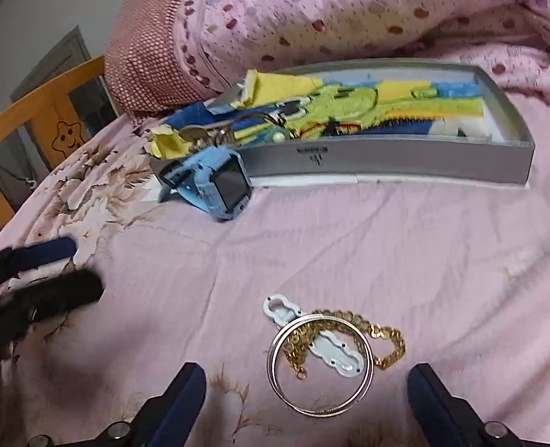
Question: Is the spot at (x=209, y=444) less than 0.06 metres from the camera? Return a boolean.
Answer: False

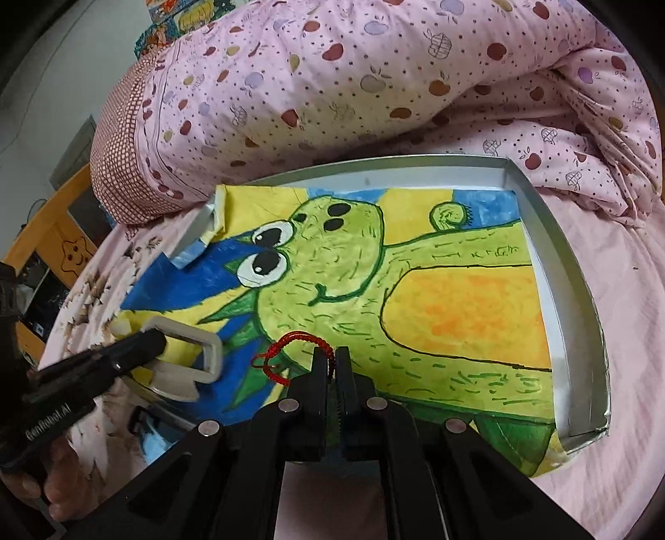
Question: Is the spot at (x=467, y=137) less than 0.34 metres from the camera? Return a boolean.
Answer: True

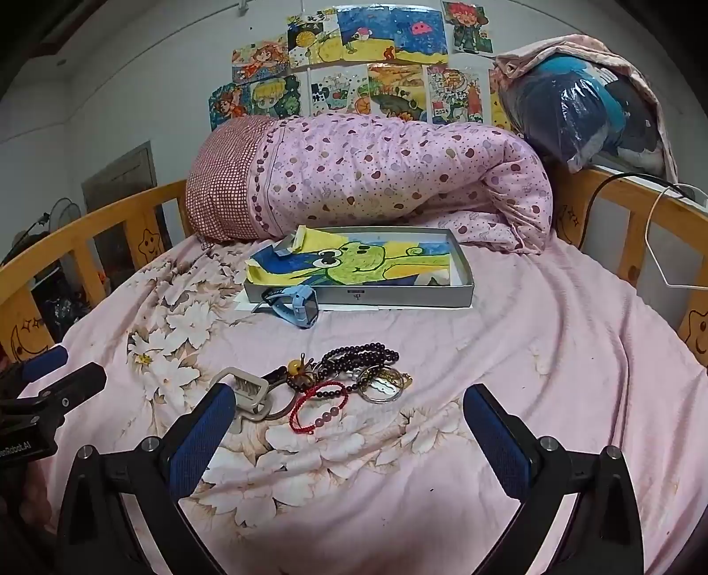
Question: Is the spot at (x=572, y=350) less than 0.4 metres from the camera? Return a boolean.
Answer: True

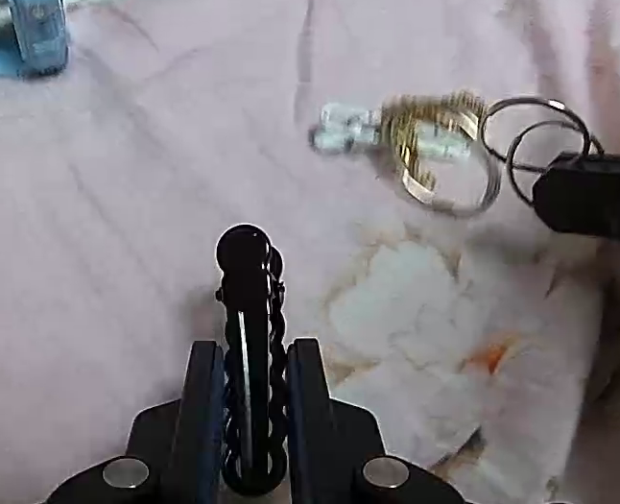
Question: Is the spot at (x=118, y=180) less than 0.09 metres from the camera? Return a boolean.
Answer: False

